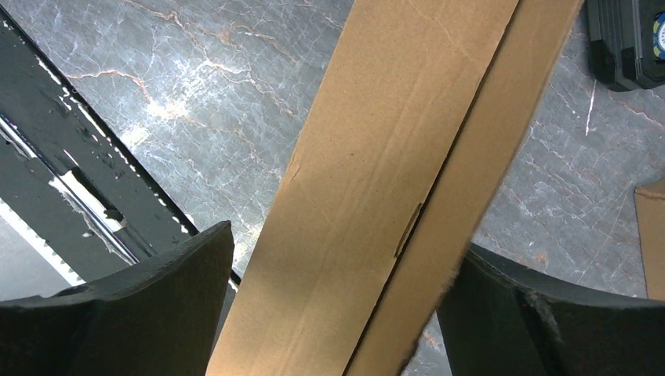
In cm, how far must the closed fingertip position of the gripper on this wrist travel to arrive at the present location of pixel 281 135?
18.8

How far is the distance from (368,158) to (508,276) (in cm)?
7.1

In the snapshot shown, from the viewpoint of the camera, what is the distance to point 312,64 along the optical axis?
0.308 m

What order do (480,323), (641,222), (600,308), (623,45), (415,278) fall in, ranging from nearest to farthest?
(600,308), (480,323), (415,278), (623,45), (641,222)

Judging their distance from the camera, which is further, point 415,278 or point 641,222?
point 641,222

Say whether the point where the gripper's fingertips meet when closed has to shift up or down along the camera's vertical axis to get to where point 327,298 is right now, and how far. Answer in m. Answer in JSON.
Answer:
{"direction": "down", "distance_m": 0.031}

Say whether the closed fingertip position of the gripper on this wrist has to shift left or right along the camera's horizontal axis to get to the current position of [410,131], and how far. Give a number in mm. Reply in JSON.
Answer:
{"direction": "right", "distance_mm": 33}

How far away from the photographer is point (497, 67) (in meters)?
0.124

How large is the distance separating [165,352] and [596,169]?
41.2 cm

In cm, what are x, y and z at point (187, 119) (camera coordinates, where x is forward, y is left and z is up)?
(31.2, 13.2, 6.4)

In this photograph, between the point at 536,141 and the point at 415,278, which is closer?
the point at 415,278

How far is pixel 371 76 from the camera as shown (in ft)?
0.450

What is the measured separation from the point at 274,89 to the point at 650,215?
394 mm

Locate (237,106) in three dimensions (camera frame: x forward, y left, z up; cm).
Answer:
(31.2, 8.6, 7.6)

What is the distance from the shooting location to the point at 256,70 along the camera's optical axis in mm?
307

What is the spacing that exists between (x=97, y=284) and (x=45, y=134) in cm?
31.2

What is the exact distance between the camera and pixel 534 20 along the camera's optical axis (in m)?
0.115

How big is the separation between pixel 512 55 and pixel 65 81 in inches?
13.98

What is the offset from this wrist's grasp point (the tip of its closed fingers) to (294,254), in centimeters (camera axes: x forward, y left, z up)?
(0.1, 1.5, -1.2)

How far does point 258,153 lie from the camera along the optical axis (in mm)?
321

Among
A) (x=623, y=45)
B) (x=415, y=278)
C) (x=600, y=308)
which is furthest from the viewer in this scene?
(x=623, y=45)

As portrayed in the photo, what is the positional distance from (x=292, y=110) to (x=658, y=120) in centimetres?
36.5

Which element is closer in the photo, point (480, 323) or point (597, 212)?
point (480, 323)

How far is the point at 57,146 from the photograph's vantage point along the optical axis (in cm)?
30.8

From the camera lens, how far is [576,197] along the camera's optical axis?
0.350 m

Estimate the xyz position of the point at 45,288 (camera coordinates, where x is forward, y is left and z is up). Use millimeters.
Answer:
(333, 283, -99)

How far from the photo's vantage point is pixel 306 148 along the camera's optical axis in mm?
145
